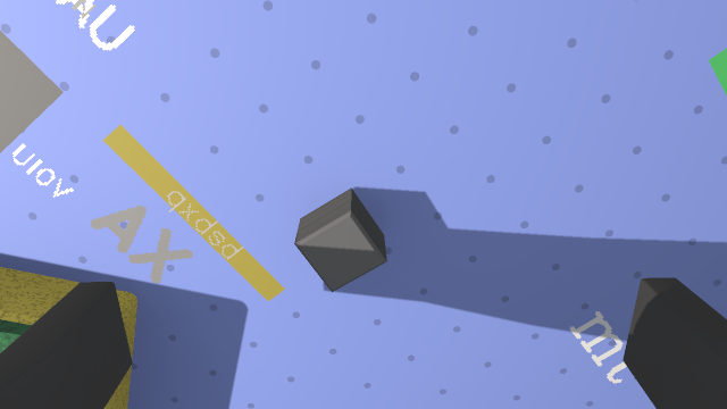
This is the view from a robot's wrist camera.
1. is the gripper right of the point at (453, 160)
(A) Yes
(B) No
(B)
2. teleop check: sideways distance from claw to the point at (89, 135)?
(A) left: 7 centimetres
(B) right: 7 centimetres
(A)
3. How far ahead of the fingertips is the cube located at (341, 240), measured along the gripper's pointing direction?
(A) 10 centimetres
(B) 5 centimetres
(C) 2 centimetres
(C)
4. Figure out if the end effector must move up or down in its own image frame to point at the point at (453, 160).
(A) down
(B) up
(B)
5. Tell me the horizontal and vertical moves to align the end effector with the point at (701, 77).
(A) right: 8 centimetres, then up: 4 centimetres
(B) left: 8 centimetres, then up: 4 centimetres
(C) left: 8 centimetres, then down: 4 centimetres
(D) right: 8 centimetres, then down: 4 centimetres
(A)
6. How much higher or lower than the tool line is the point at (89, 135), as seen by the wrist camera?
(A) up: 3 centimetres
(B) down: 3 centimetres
(A)
